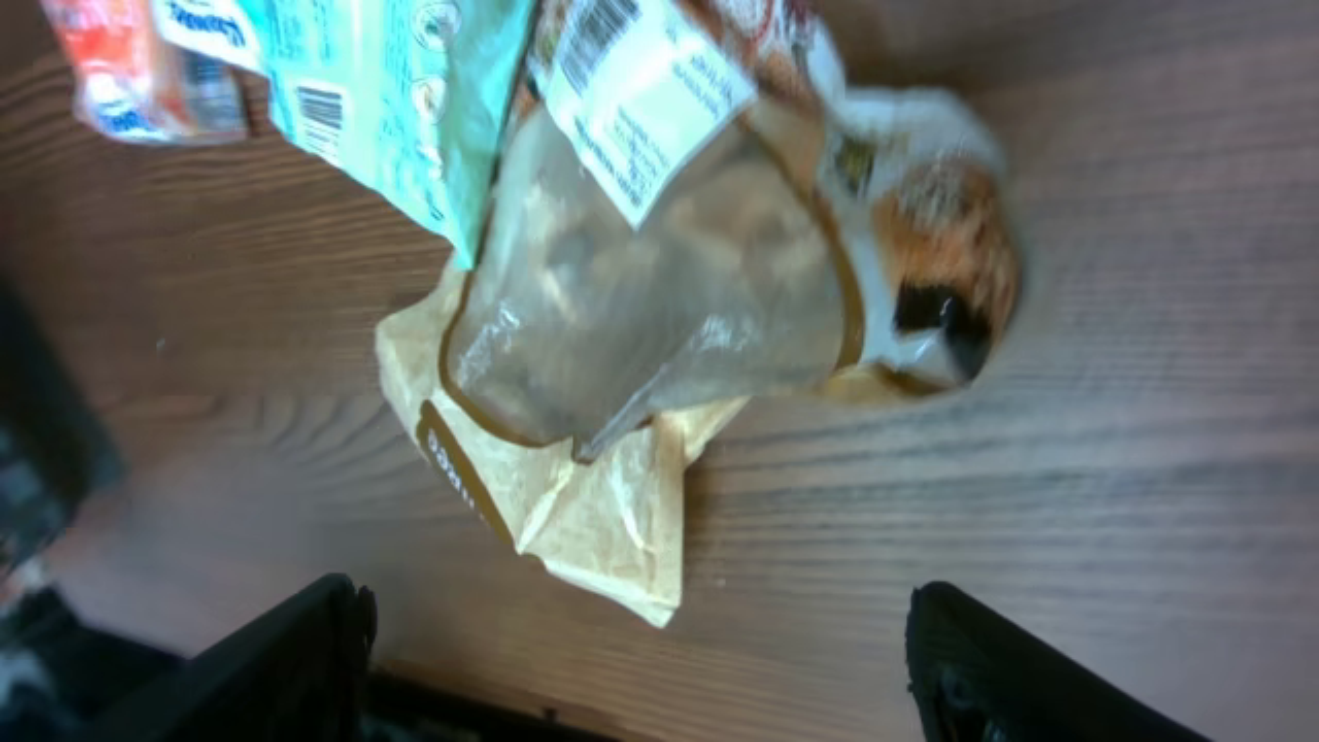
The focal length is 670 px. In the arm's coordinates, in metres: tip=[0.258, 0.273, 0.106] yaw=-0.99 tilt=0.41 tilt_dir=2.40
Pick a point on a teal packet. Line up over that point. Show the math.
Teal packet: pixel (392, 73)
Spot straight below the gripper: (779, 373)
Gap right in the image ≈ -0.112 m
Gap up in the image ≈ 0.057 m
Image right, in the arm's axes = (cos(yaw), sin(yaw)) = (cos(-0.99), sin(-0.99)) = (0.549, -0.836)
Image up, in the arm's axes = (-sin(yaw), cos(yaw)) = (0.836, 0.549)
Move = gap right · image right + gap up · image up = -0.112 · (0.549, -0.836) + 0.057 · (0.836, 0.549) = (-0.014, 0.125) m
Goal = tip + move = (0.258, 0.273) + (-0.014, 0.125) = (0.244, 0.398) m
Length of the move = √((-0.014)² + 0.125²) = 0.126 m
Lined up before the move (within 0.02 m)? 0.126 ≥ 0.02, so no
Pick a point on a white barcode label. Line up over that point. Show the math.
White barcode label: pixel (322, 99)
Spot straight below the gripper: (779, 373)
Gap right in the image ≈ -0.143 m
Gap up in the image ≈ 0.048 m
Image right, in the arm's axes = (cos(yaw), sin(yaw)) = (cos(-0.99), sin(-0.99)) = (0.549, -0.836)
Image up, in the arm's axes = (-sin(yaw), cos(yaw)) = (0.836, 0.549)
Move = gap right · image right + gap up · image up = -0.143 · (0.549, -0.836) + 0.048 · (0.836, 0.549) = (-0.038, 0.146) m
Goal = tip + move = (0.258, 0.273) + (-0.038, 0.146) = (0.220, 0.419) m
Length of the move = √((-0.038)² + 0.146²) = 0.151 m
Lined up before the move (within 0.02 m)? 0.151 ≥ 0.02, so no
